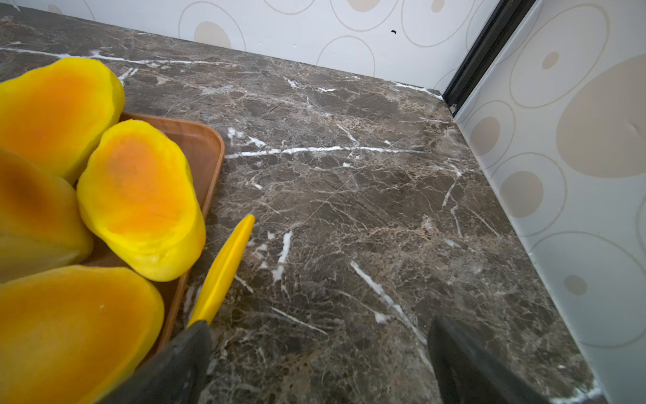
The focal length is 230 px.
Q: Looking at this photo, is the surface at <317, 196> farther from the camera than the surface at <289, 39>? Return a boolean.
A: false
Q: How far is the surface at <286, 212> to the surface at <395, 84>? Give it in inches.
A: 11.5 inches
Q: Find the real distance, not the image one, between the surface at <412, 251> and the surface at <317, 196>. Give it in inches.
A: 3.8 inches
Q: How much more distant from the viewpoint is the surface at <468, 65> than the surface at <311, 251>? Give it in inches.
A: 7.9 inches
